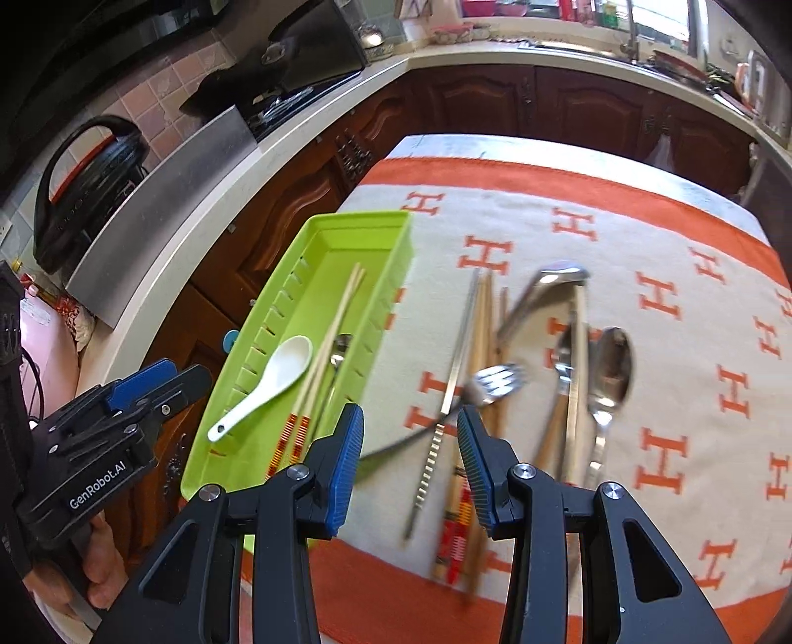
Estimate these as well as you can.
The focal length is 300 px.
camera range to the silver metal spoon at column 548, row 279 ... 22.1 cm
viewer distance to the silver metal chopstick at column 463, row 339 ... 23.7 cm
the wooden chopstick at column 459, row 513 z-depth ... 17.2 cm
